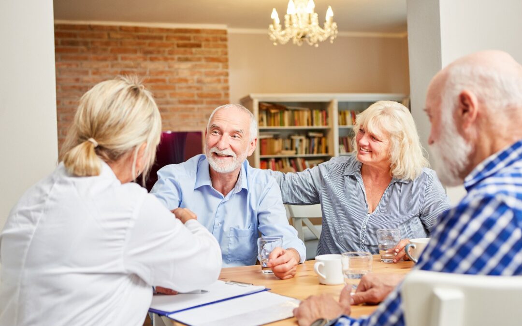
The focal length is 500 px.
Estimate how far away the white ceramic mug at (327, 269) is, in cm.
156.3
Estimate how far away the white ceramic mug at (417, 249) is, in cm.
181.4
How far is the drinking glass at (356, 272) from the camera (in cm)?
153.3
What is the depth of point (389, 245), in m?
1.898
